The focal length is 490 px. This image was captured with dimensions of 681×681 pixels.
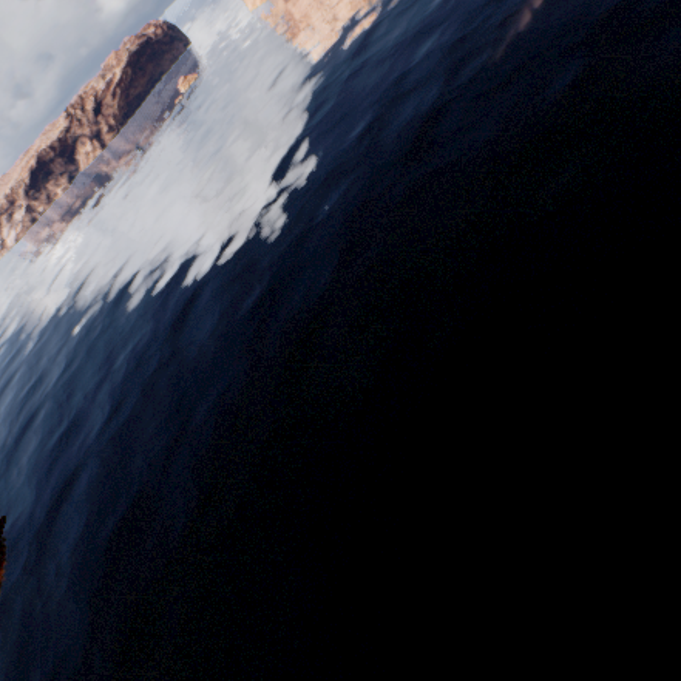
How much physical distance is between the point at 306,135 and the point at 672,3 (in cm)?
3461

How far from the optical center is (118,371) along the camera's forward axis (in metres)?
51.8

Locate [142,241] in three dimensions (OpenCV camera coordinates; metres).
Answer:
(-29.74, -15.05, 70.82)

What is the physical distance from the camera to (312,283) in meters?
38.3

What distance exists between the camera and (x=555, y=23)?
36.4 meters

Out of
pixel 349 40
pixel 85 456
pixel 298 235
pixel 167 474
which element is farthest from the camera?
pixel 349 40

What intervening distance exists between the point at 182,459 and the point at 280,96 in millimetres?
53750

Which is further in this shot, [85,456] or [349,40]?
[349,40]

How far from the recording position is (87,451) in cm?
4659

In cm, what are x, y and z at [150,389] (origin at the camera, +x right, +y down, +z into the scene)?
(-1772, 432, 4540)

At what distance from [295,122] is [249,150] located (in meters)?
8.48

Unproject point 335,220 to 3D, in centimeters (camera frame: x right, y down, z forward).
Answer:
(-50, -1039, 4098)

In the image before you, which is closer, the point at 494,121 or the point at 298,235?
the point at 494,121

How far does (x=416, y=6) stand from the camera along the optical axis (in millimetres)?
54440

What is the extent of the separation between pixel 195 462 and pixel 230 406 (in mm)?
4507

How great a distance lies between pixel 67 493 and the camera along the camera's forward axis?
44.8m

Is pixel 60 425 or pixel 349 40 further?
pixel 349 40

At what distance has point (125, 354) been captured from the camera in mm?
52948

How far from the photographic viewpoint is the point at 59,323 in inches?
2940

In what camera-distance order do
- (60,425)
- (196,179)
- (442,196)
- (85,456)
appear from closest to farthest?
1. (442,196)
2. (85,456)
3. (60,425)
4. (196,179)

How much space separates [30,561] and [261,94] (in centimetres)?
6671

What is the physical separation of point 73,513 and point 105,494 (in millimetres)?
4404

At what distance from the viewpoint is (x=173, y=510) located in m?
34.5
